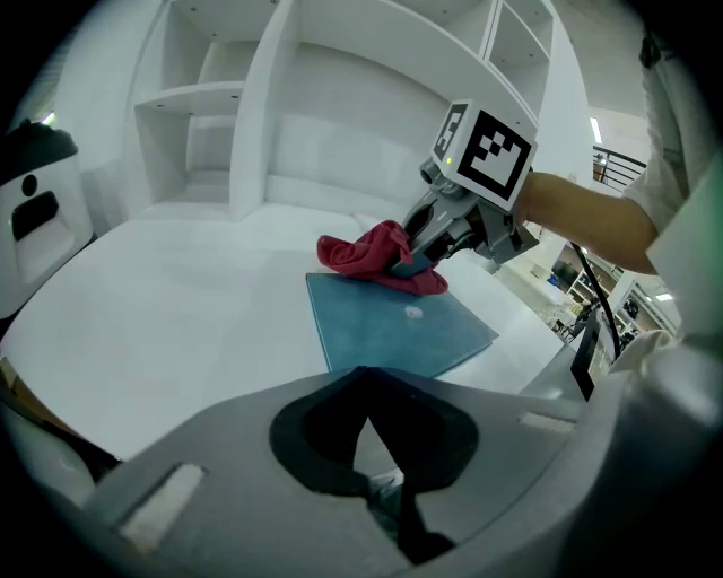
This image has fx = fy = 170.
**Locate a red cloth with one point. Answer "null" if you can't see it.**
[363, 248]

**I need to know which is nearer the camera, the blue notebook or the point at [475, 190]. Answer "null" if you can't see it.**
the point at [475, 190]

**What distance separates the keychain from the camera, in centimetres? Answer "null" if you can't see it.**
null

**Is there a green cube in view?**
nope

